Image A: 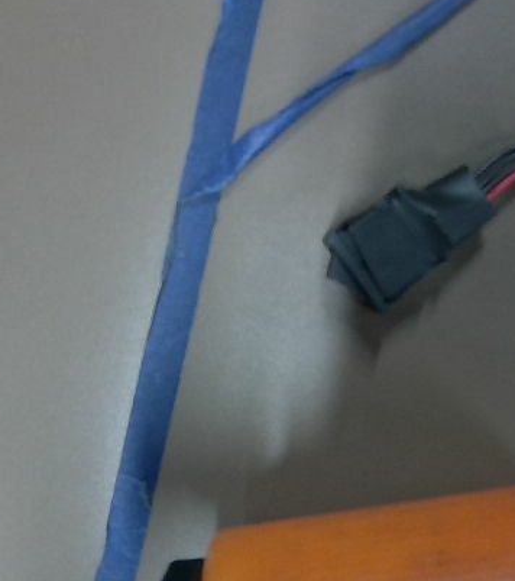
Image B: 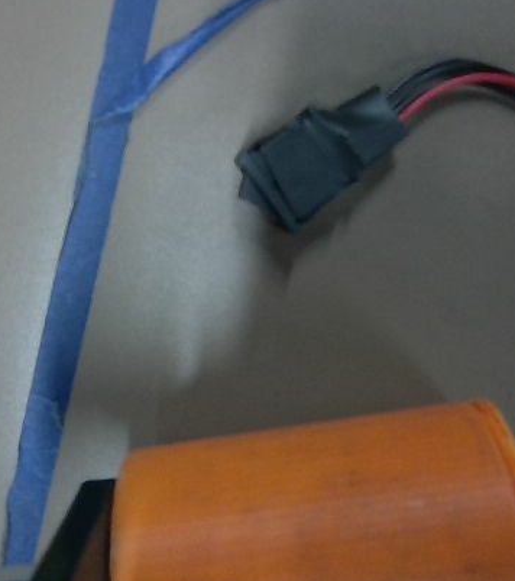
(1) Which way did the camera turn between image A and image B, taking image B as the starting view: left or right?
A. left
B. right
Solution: A
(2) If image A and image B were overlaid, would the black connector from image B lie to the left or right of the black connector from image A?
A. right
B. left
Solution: B
